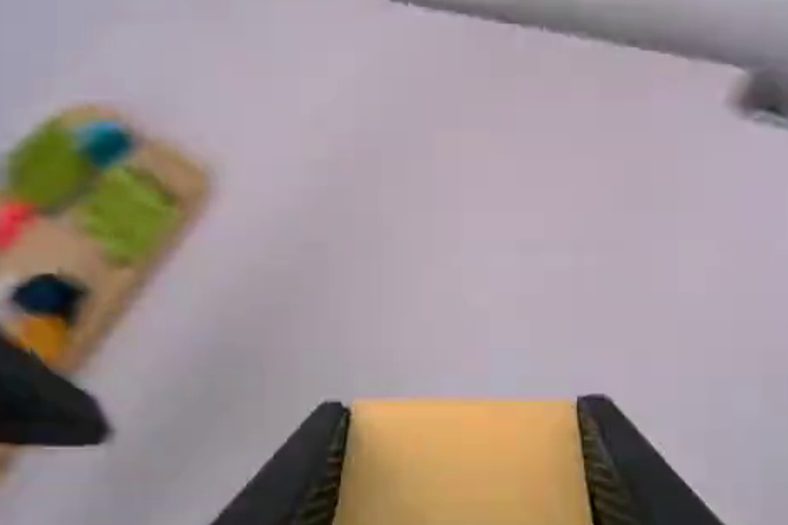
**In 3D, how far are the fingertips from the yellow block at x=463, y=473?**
about 1.1 cm

